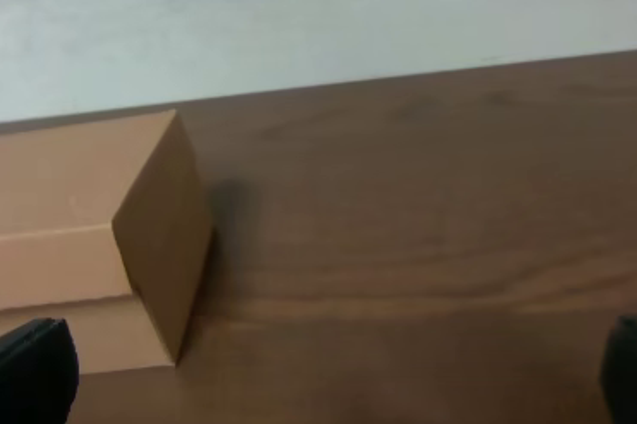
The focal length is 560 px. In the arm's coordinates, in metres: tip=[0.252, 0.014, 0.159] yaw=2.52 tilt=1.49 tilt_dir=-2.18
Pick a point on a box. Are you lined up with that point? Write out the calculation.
Box: at (6, 229)
Spot straight below the gripper: below the picture
Error right in the picture ≈ -0.171 m
Error up in the picture ≈ 0.148 m
Picture right, in the arm's axes = (cos(yaw), sin(yaw)) = (cos(2.52), sin(2.52)) = (-0.813, 0.582)
Picture up, in the arm's axes = (-sin(yaw), cos(yaw)) = (-0.582, -0.813)
Move = error right × picture right + error up × picture up = -0.171 × (-0.813, 0.582) + 0.148 × (-0.582, -0.813) = (0.053, -0.220) m
Target = tip + move = (0.252, 0.014) + (0.053, -0.220) = (0.305, -0.206) m
Length of the move = √(0.053² + (-0.220)²) = 0.226 m
Lined up (within 0.02 m)? 0.226 ≥ 0.02, so no
